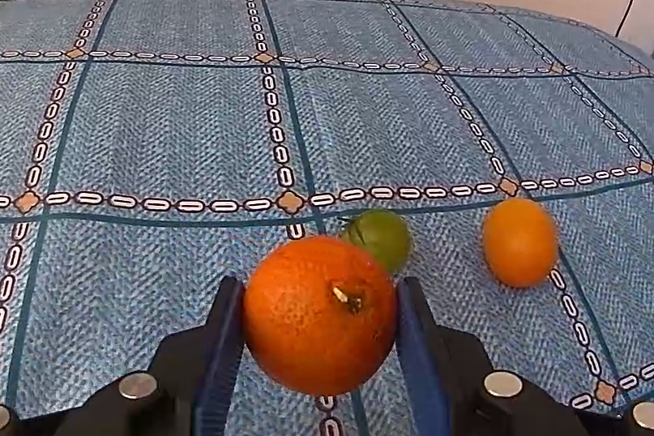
Q1. Making a collage where they overlap and the real depth order is kept, which of the green fruit at (382, 234) or the small round fruit at (319, 307) goes in front?
A1. the small round fruit

Q2. If the blue checked cloth at (22, 182) were pushed directly toward the centre of the photo, which way would it move in the image, right or left?
A2. right

